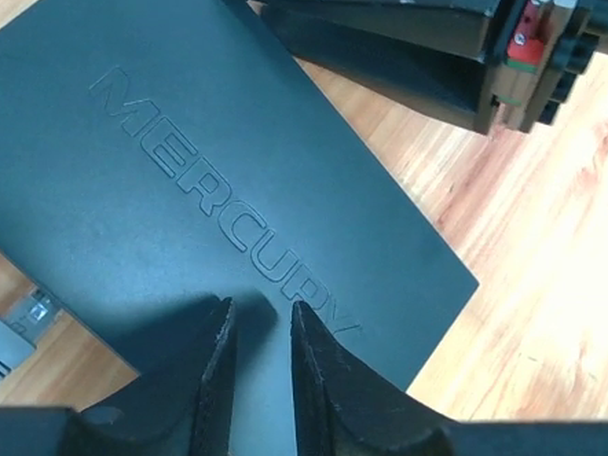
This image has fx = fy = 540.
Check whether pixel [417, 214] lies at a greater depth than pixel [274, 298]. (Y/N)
Y
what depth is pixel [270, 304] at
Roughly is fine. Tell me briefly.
0.16 m from the camera.
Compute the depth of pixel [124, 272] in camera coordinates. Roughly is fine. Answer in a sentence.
The depth is 0.14 m.
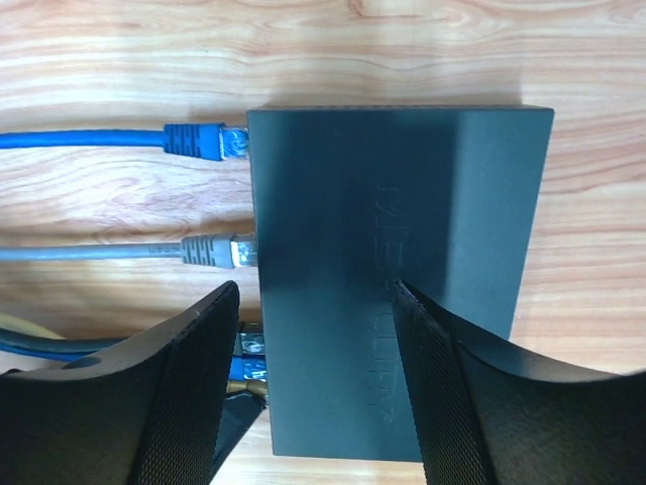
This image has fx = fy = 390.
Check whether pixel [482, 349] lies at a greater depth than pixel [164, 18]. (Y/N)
N
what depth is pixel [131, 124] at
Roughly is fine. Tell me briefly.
0.16 m from the camera.
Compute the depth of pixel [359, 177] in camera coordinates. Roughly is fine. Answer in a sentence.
The depth is 0.13 m.
